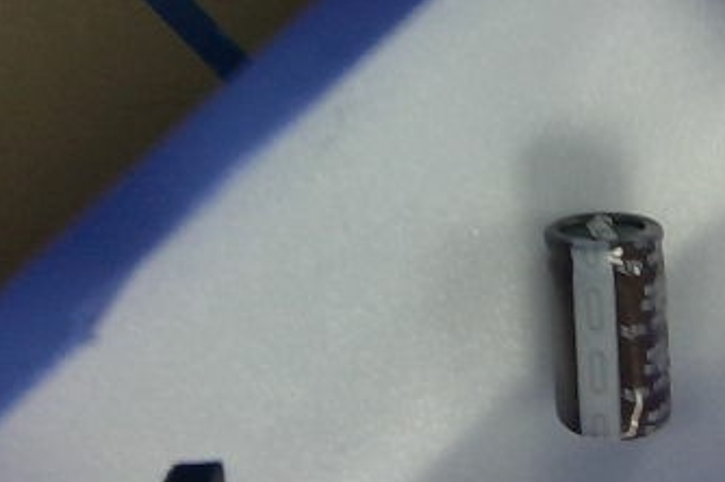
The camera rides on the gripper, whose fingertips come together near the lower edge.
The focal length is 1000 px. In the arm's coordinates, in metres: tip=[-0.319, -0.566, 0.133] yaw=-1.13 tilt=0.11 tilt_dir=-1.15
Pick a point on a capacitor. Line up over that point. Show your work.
Capacitor: pixel (604, 255)
Spot straight below the gripper: (448, 270)
Gap right in the image ≈ 0.040 m
Gap up in the image ≈ 0.008 m
Image right, in the arm's axes = (cos(yaw), sin(yaw)) = (cos(-1.13), sin(-1.13)) = (0.427, -0.904)
Image up, in the arm's axes = (-sin(yaw), cos(yaw)) = (0.904, 0.427)
Move = gap right × image right + gap up × image up = 0.040 × (0.427, -0.904) + 0.008 × (0.904, 0.427) = (0.024, -0.033) m
Target = tip + move = (-0.319, -0.566) + (0.024, -0.033) = (-0.295, -0.599) m
Length of the move = √(0.024² + (-0.033)²) = 0.041 m
Lined up already (within 0.02 m)? 0.041 ≥ 0.02, so no
